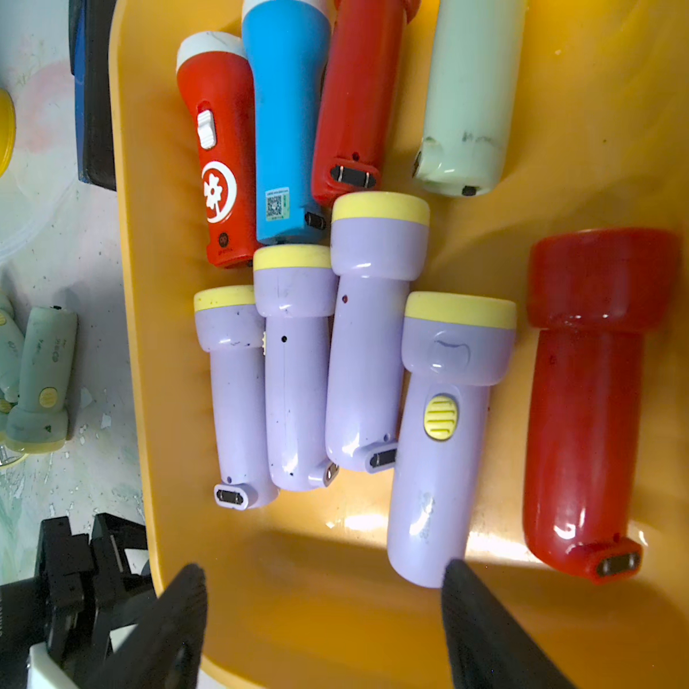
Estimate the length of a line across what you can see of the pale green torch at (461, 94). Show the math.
Real size ≈ 3.6 cm
Endpoints: (428, 89), (513, 102)
Size in the image = √((513 - 428)² + (102 - 89)²) = 86 px
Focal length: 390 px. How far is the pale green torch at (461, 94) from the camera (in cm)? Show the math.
Distance = focal length · real size / size in the image = 390 · 3.6 / 86 = 16.3 cm
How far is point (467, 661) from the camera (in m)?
0.079
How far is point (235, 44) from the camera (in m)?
0.222
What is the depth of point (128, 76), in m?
0.220
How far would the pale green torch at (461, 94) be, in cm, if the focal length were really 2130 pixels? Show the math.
Distance = focal length · real size / size in the image = 2130 · 3.6 / 86 = 89.2 cm
